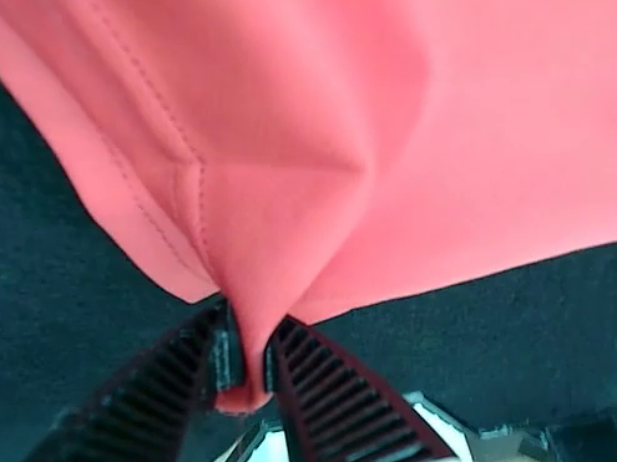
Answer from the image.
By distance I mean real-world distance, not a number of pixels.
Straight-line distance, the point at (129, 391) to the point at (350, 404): 3.7 cm.
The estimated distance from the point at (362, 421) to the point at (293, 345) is 2.7 cm.
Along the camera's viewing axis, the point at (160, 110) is 12.1 cm out.
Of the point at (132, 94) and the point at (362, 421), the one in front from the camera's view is the point at (362, 421).
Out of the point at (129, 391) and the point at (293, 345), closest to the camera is the point at (129, 391).
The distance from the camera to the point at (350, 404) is 9.5 cm.
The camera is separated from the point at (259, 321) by 12.4 cm.
